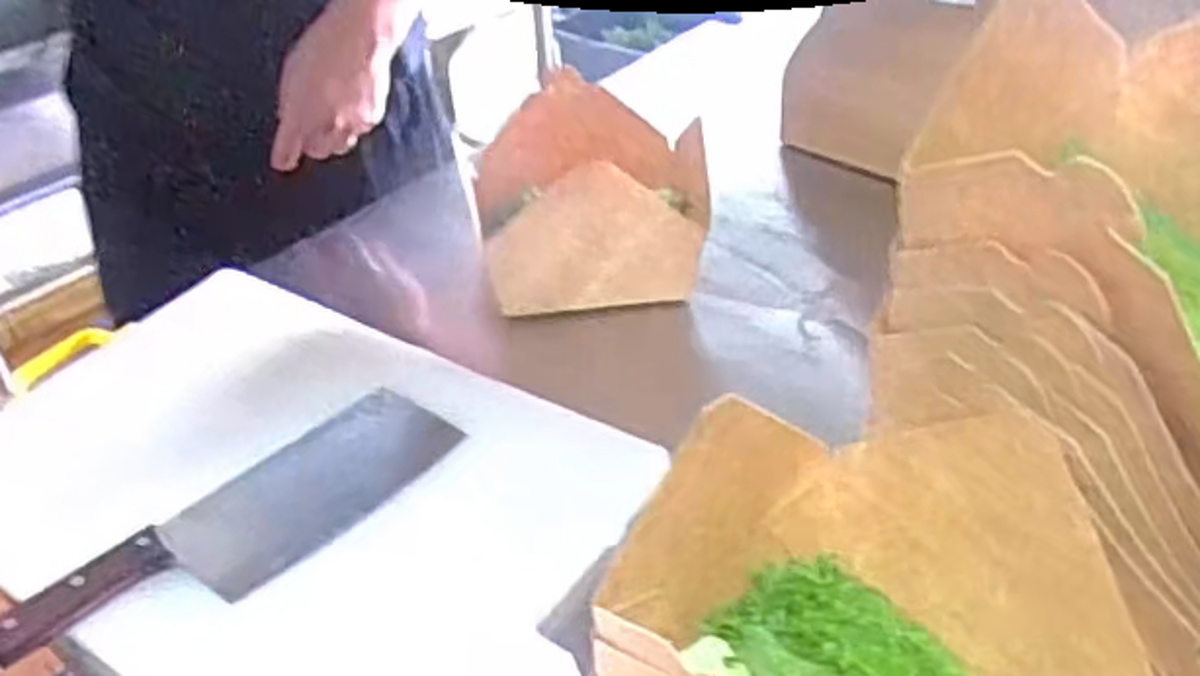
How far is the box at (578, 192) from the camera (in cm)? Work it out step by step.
Edges: (565, 66), (565, 313)
True size ≈ 20.4 cm
Size in the image = 313 − 66 = 247 px
Focal length ≈ 1150 px
Distance from the camera = focal length × true size / size in the image = 1150 × 20.4 / 247 = 95.0 cm
